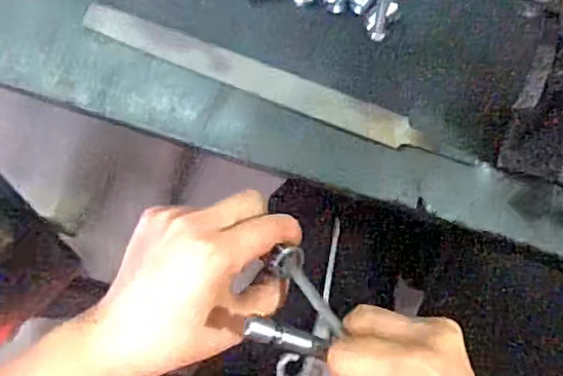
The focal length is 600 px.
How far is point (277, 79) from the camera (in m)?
0.426
